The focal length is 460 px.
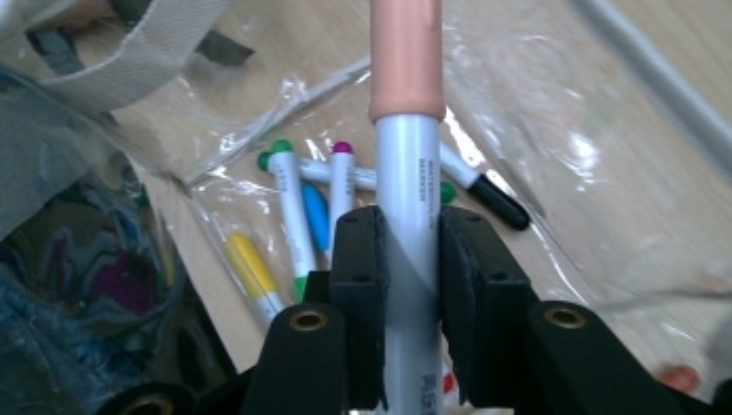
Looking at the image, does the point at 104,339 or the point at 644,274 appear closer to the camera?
the point at 644,274

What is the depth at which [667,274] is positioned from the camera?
30.1cm

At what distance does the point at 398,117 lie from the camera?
10.9cm

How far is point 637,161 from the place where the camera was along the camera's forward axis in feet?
1.052

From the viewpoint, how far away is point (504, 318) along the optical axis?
7.6 cm

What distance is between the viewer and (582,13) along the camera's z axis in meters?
0.351

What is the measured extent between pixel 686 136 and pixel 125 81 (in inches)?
13.90

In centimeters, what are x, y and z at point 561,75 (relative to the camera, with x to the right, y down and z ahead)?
(14.5, -9.8, 33.8)

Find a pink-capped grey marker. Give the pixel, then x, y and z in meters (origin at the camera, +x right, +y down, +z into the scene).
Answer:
[405,149], at (0.009, -0.014, 0.108)

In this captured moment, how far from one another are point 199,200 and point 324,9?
0.574 ft

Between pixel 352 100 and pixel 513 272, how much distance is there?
0.274 meters

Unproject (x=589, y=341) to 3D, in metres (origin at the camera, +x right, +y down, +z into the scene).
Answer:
(0.032, 0.019, 0.066)

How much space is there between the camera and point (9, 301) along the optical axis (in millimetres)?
335

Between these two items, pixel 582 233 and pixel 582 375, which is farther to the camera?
pixel 582 233

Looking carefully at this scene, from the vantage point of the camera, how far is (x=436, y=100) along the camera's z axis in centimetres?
11.0

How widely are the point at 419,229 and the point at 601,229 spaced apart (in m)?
0.252

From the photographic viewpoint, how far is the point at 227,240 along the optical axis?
0.314 meters

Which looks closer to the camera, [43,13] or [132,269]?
[43,13]
